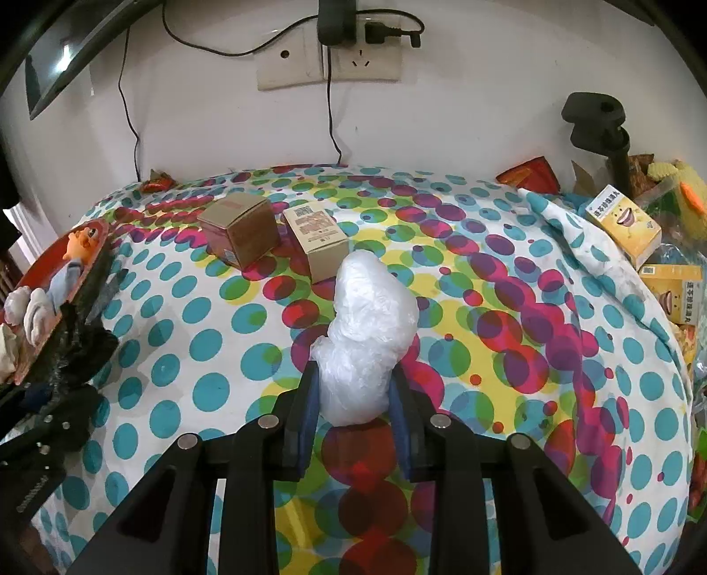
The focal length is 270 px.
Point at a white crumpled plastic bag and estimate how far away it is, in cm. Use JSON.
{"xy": [371, 331], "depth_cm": 10.4}
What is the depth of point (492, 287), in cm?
17.5
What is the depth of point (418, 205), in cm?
24.9
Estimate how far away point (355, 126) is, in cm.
28.1
